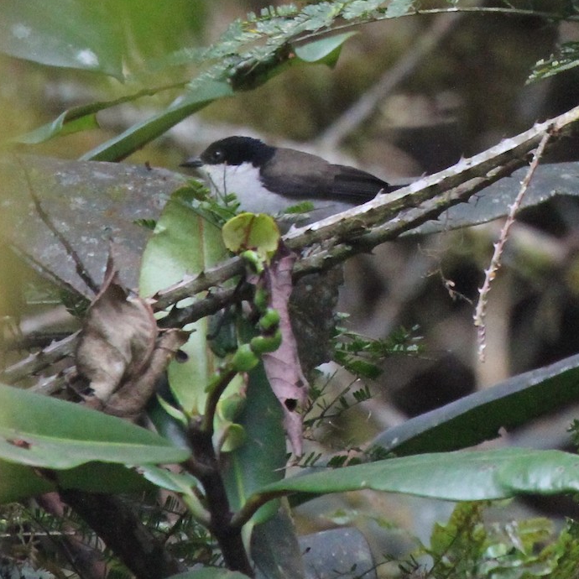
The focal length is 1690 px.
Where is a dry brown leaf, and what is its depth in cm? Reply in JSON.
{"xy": [286, 354], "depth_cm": 82.7}
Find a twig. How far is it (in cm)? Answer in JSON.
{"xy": [499, 247], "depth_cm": 80.1}
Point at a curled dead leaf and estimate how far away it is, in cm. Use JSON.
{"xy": [122, 351], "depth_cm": 78.5}
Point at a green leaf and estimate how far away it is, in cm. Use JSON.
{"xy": [482, 478], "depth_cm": 71.7}
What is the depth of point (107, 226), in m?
0.964
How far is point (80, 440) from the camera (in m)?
0.733
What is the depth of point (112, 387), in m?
0.793
